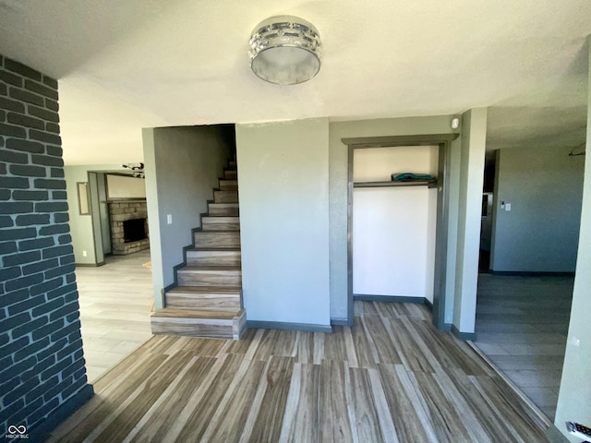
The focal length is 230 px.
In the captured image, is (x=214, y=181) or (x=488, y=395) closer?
(x=488, y=395)

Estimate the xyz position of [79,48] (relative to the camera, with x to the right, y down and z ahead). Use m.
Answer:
(-1.13, -0.91, 1.22)

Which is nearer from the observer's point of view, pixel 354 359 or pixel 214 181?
pixel 354 359

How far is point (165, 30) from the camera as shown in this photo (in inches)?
43.1

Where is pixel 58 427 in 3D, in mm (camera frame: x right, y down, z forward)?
(-1496, 1303, 1467)

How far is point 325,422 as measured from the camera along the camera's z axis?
1481 mm

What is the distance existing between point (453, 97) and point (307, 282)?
2089 millimetres

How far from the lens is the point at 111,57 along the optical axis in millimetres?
1294

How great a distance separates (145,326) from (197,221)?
1432mm

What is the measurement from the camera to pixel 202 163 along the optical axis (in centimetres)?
348

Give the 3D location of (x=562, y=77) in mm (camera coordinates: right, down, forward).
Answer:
(1801, -973, 1564)

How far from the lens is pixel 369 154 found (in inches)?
118

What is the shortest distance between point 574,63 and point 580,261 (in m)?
1.19

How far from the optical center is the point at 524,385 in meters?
1.74

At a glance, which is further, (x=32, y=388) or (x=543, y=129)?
(x=543, y=129)

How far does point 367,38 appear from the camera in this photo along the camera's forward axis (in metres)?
1.16

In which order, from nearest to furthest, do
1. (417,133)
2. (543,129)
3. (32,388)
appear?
(32,388) → (417,133) → (543,129)

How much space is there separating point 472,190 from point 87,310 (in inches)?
190

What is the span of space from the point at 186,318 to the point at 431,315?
2812 mm

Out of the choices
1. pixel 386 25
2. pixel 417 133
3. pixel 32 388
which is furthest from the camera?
pixel 417 133

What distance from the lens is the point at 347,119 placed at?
2404 millimetres

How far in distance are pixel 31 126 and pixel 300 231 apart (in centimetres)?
204

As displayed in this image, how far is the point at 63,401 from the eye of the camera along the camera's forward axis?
5.02 ft
